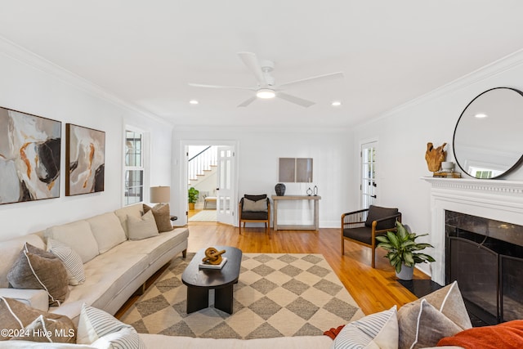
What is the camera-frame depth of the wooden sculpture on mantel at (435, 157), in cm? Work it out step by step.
Opposite edges: (431, 142), (432, 172)
Physical size across the view ≈ 37.9 cm
Apparent size = √((432 − 431)² + (172 − 142)²) = 30 px
Focal length ≈ 260 px
Distance from the camera = focal length × physical size ÷ apparent size = 260 × 37.9 ÷ 30 = 328.5 cm
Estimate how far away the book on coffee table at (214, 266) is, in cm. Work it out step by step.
Opposite edges: (198, 267), (227, 261)
Physical size across the view ≈ 30.2 cm
Apparent size = √((227 − 198)² + (267 − 261)²) = 30 px
Distance from the camera = focal length × physical size ÷ apparent size = 260 × 30.2 ÷ 30 = 261.7 cm
